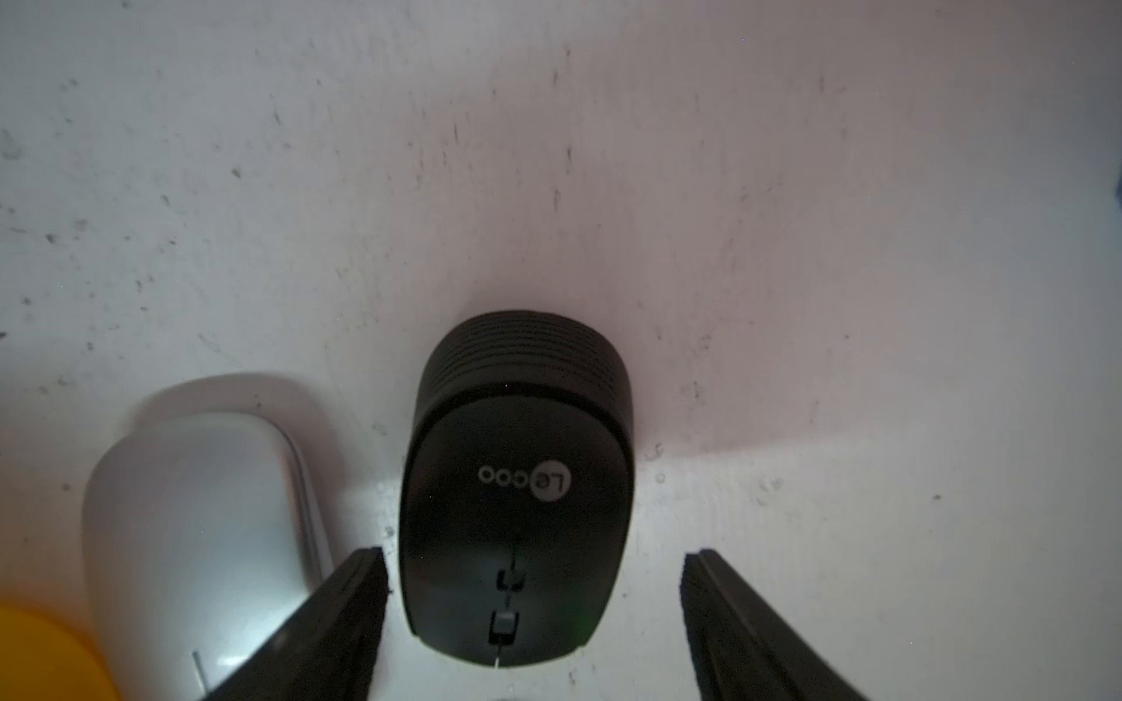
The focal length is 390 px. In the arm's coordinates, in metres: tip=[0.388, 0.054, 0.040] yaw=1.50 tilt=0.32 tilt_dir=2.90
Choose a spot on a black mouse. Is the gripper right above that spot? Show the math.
Black mouse: at (515, 515)
Where the gripper would land: (545, 574)
Gap right in the image ~ -0.007 m
Gap up in the image ~ 0.016 m
Image right, in the arm's axes = (cos(yaw), sin(yaw)) = (cos(1.50), sin(1.50)) = (0.071, 0.997)
Image up, in the arm's axes = (-sin(yaw), cos(yaw)) = (-0.997, 0.071)
Move = gap right * image right + gap up * image up = -0.007 * (0.071, 0.997) + 0.016 * (-0.997, 0.071) = (-0.016, -0.006) m
Target = tip + move = (0.388, 0.054) + (-0.016, -0.006) = (0.372, 0.048) m
Distance to move = sqrt((-0.016)**2 + (-0.006)**2) = 0.017 m
Lined up (within 0.02 m)? 0.017 < 0.02, so yes
